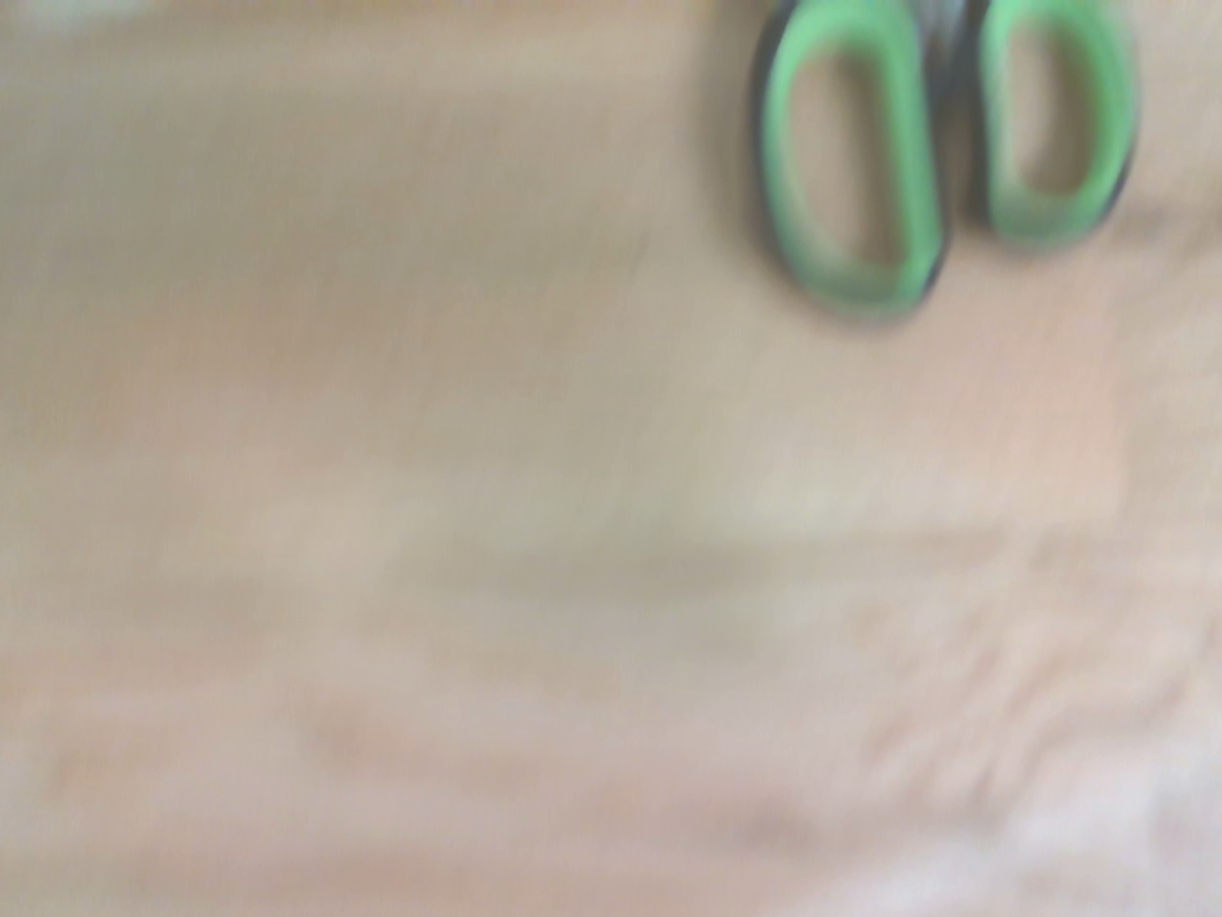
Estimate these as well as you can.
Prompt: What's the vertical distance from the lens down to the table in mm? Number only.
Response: 228

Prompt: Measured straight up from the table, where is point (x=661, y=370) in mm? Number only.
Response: 0

